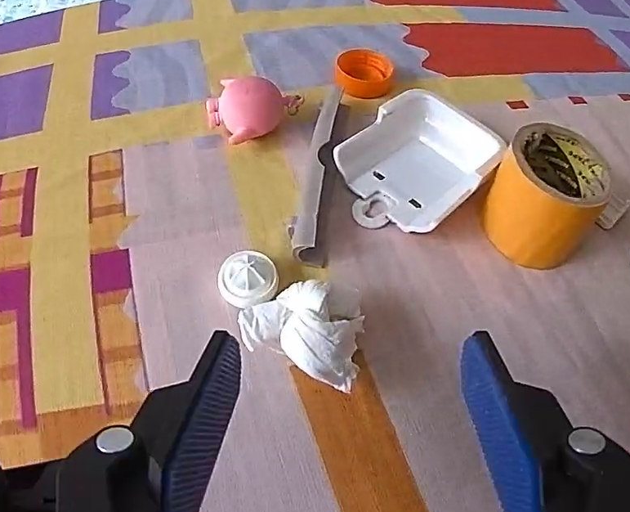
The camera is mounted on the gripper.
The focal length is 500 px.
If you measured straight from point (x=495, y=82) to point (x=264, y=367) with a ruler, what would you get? 8.5 inches.
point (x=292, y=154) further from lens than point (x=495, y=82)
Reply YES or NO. NO.
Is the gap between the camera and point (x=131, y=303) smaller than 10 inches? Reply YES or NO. YES.
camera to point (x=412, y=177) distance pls 8.4 inches.
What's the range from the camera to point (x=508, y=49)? 11.7 inches.
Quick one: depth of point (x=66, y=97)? 9.1 inches.
